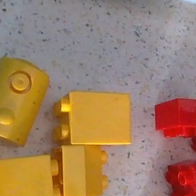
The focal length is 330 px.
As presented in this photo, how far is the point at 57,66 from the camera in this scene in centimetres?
22.9

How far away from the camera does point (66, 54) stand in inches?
9.18

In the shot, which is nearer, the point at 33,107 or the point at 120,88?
the point at 33,107

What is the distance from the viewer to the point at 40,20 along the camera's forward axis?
23.1 cm

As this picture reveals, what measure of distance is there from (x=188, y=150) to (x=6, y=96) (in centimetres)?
14.3

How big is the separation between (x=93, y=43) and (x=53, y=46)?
1.16 inches

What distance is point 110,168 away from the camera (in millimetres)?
228

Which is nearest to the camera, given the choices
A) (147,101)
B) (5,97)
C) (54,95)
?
(5,97)

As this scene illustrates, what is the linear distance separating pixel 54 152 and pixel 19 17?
9.4 cm

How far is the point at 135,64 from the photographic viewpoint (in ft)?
0.818

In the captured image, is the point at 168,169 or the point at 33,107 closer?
the point at 33,107

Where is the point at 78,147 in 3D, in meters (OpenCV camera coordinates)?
(-0.011, 0.029, 0.192)

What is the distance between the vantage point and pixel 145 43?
10.07 inches

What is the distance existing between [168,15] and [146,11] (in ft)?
0.063

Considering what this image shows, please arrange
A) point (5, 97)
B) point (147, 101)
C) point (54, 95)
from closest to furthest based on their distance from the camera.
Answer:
point (5, 97)
point (54, 95)
point (147, 101)

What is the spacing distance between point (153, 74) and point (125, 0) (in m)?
0.061

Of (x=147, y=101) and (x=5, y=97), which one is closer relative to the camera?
(x=5, y=97)

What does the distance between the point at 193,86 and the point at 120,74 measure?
6.3 cm

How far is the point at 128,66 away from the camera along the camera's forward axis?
0.247 metres

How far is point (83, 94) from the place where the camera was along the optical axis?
19.8 centimetres

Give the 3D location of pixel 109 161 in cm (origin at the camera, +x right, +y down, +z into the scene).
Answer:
(0.8, 4.4, 22.9)

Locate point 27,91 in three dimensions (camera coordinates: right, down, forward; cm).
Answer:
(-4.0, -0.4, 19.0)

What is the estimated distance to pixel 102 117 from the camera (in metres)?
0.199
